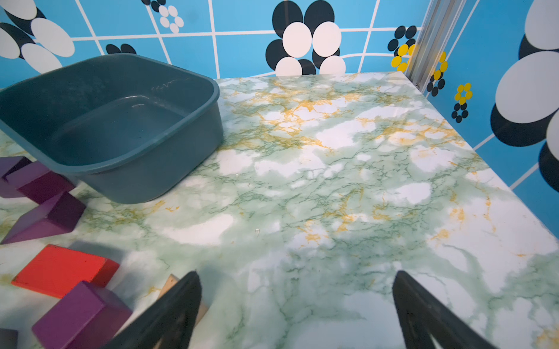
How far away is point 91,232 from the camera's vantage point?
19.9cm

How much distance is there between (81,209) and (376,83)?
458mm

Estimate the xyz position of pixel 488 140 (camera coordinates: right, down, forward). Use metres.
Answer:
(0.322, -0.049, 0.284)

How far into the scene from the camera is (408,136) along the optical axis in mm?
268

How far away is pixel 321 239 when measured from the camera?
18.3cm

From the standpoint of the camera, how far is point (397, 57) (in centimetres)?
39.8

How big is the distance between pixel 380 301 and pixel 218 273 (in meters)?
0.130

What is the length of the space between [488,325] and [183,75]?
0.379 metres

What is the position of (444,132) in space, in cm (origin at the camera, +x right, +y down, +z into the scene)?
(24.0, -5.7, 27.2)

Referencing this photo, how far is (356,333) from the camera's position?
5.49 inches

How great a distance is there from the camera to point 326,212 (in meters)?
0.201

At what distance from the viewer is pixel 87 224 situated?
0.205 m

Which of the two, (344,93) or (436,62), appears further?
(436,62)

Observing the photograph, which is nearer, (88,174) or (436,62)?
(88,174)

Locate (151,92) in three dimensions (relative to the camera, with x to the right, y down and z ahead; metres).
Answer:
(-0.207, -0.125, 0.334)

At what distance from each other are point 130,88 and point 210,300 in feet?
1.126

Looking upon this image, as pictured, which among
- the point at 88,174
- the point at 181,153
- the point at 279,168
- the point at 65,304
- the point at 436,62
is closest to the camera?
the point at 65,304

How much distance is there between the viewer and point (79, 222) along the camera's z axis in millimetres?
207

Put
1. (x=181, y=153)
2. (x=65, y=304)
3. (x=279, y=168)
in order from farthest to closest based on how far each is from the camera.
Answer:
(x=279, y=168), (x=181, y=153), (x=65, y=304)

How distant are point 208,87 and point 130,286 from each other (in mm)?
204

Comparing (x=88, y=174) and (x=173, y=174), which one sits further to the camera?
(x=173, y=174)

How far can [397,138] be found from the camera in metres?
0.267
